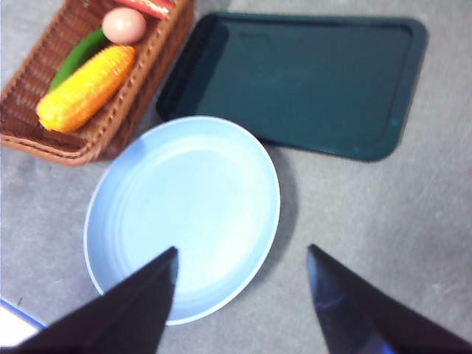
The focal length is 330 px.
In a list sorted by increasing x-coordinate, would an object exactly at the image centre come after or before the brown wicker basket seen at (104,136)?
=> After
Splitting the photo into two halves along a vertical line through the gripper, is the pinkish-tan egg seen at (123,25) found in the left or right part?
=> Left
